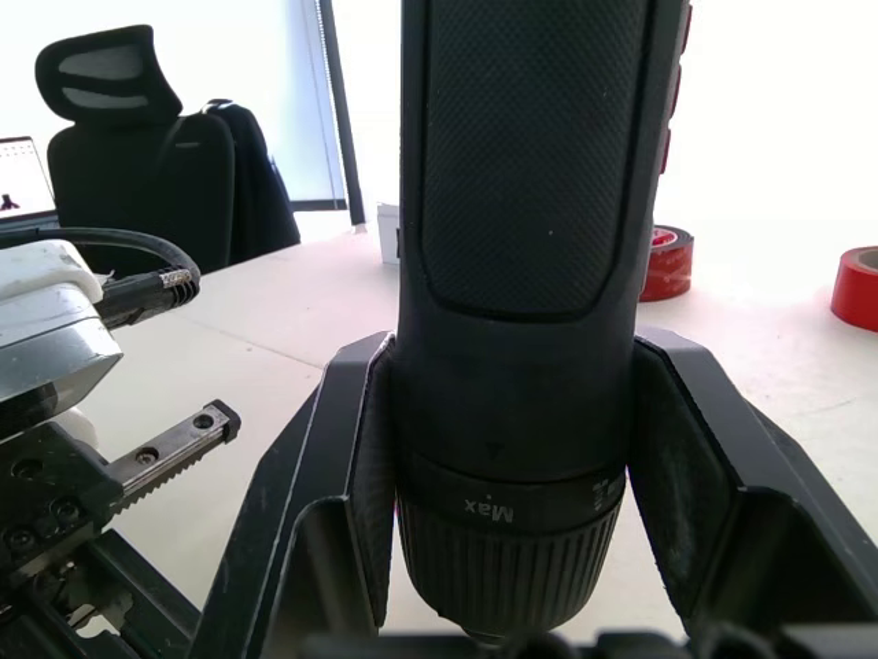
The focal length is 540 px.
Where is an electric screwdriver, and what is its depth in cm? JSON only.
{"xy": [538, 99], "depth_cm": 6.0}
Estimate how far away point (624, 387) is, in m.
0.077
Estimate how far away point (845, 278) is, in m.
0.395
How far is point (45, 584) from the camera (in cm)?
12.2
